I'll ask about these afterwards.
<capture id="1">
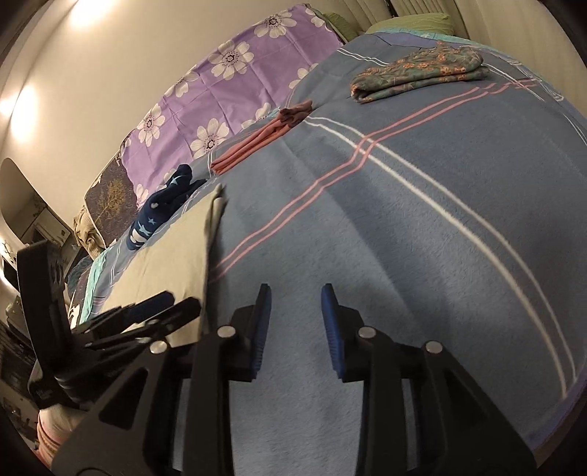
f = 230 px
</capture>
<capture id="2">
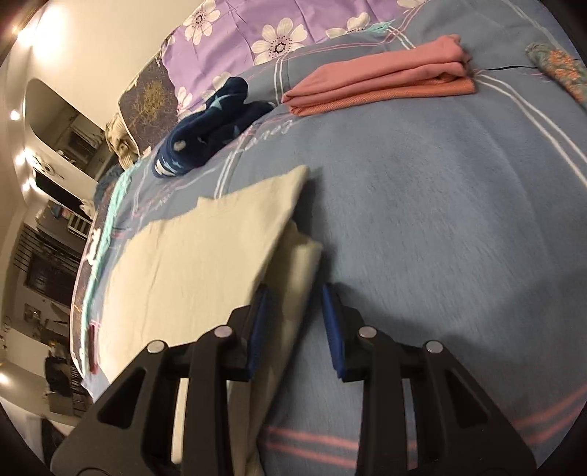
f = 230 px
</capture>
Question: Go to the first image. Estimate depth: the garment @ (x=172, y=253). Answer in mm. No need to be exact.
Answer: About 327 millimetres from the camera.

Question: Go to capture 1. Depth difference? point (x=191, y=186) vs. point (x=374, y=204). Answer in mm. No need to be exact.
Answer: 440 millimetres, approximately.

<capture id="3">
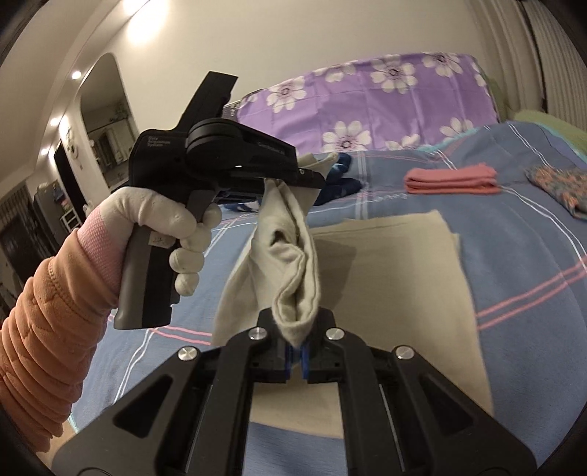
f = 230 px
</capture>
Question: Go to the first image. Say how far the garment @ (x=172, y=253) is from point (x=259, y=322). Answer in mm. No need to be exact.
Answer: It's about 299 millimetres.

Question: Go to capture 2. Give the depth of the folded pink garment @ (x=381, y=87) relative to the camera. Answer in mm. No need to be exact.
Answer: 160 millimetres.

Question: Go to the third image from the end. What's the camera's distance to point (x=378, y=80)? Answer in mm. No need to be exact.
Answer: Close to 224 millimetres.

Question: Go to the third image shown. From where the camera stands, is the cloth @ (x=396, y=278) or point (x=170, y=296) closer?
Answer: Point (x=170, y=296), it seems.

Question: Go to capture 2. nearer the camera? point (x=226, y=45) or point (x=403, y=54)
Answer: I'd say point (x=403, y=54).

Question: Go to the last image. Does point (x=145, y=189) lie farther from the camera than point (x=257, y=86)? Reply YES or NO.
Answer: NO

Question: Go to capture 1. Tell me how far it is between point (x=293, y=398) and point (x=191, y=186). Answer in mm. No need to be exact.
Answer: Close to 622 millimetres.

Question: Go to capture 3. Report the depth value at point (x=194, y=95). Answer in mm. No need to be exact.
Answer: Estimated at 135 millimetres.

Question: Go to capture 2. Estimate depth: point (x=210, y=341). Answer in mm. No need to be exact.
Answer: About 71 millimetres.

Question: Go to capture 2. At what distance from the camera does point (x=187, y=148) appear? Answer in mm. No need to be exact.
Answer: The camera is 310 millimetres from point (x=187, y=148).

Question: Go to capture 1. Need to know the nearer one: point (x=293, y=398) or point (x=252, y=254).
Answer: Pretty sure it's point (x=293, y=398).

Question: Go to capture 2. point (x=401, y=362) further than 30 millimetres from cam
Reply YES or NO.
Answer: YES

